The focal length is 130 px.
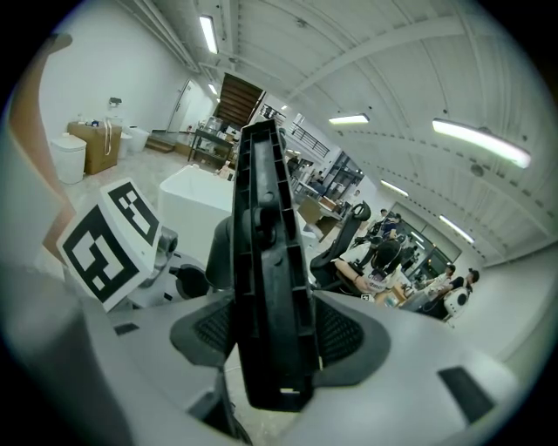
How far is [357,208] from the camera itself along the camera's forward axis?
3.678 feet

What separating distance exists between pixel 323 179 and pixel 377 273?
4.754 meters

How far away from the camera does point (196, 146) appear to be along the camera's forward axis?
2.979m

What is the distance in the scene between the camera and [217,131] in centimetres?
358.8

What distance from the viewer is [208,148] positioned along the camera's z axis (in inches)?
132.20

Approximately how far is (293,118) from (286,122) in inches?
9.65

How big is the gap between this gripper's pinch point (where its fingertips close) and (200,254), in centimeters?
117.4

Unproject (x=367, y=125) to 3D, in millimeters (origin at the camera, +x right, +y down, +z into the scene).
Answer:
(1992, -2289, 2242)

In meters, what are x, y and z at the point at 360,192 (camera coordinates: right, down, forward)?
(3.264, -1.309, 4.790)

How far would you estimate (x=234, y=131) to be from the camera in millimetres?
3667

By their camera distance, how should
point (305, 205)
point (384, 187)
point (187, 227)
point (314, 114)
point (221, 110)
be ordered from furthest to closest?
point (384, 187), point (221, 110), point (314, 114), point (305, 205), point (187, 227)

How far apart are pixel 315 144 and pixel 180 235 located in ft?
17.236

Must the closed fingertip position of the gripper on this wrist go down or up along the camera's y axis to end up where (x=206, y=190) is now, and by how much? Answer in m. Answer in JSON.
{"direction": "up", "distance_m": 0.340}

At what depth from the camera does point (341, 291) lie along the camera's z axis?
908 mm

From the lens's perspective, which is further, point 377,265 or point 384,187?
point 384,187

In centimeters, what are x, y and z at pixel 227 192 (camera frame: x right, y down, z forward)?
(-50.0, -31.2, 117.2)

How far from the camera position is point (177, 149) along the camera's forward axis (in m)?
3.094

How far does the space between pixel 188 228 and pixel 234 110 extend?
5040 millimetres

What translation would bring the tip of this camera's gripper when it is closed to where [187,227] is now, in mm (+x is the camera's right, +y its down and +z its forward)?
(-680, -33, 758)

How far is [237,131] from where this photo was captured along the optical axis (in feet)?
12.074

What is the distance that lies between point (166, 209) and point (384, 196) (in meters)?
6.206

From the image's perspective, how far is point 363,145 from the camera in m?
3.293

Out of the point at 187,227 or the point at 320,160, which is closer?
the point at 187,227

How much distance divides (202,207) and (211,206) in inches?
2.44

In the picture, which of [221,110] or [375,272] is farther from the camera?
[221,110]

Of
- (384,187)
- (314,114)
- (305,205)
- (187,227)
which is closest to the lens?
(187,227)

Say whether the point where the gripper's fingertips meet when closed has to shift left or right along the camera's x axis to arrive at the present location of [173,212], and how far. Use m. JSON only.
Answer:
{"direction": "left", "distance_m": 0.731}
